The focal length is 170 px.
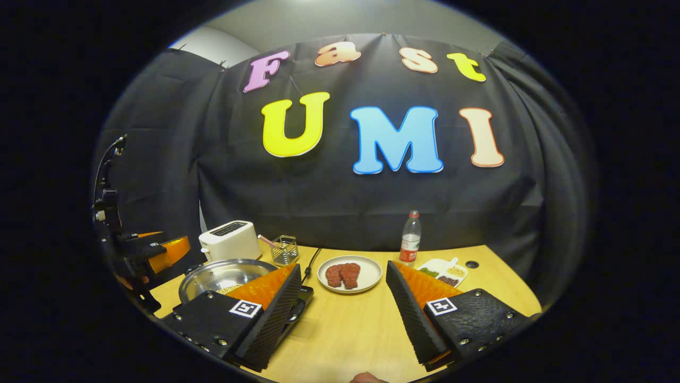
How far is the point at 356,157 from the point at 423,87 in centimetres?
47.4

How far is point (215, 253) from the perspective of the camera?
37.0 centimetres

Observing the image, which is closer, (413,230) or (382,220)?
(413,230)

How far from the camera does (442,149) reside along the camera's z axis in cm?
54.5

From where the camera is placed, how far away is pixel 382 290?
0.410 m

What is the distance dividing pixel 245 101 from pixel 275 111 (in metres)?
0.211

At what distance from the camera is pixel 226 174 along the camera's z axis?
0.672m

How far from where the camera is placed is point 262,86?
0.623 metres

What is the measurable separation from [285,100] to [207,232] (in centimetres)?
68.3

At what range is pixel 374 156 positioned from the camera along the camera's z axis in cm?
61.0

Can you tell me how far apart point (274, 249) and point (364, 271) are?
31.8 cm

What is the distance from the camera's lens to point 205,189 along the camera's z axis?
662 millimetres

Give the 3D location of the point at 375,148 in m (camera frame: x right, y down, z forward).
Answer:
(0.129, -0.202, 0.606)

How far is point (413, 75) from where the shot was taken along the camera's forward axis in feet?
1.713

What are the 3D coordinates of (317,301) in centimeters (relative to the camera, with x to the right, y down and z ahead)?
(-6.2, 32.4, 37.6)

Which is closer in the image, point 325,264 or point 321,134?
point 325,264

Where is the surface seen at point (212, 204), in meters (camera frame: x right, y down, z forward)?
(-0.650, 0.050, 0.680)

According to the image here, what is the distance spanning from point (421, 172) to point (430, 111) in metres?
0.292

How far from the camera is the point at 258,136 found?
2.169 feet

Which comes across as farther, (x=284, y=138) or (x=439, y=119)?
(x=284, y=138)

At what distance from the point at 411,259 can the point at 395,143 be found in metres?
0.469
